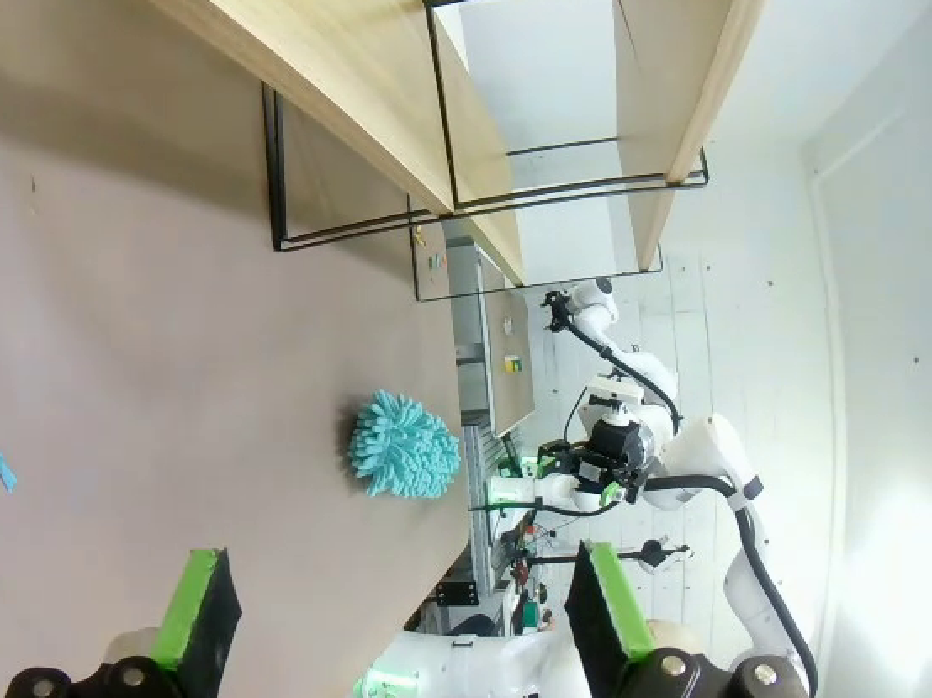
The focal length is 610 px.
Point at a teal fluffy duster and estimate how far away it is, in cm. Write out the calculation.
Position in the image: (402, 448)
Opposite edges: (393, 493), (419, 404)
Apparent span = √((419 - 393)² + (493 - 404)²) = 93 px
Actual span ≈ 10.8 cm
Distance = focal length × actual span / apparent span = 610 × 10.8 / 93 = 70.8 cm
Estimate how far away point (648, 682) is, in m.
0.09
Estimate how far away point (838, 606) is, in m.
2.65
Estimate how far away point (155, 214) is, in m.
0.37
